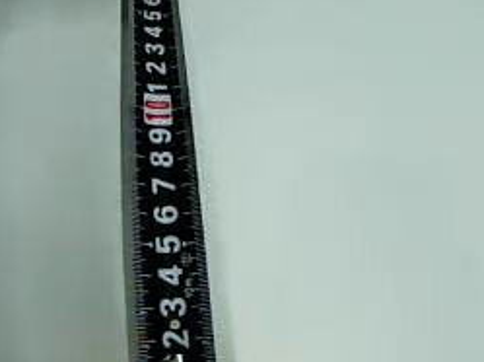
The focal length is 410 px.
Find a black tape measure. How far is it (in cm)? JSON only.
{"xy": [168, 283], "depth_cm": 11.8}
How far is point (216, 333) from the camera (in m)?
0.13
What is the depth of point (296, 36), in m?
0.18
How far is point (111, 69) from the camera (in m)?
0.17
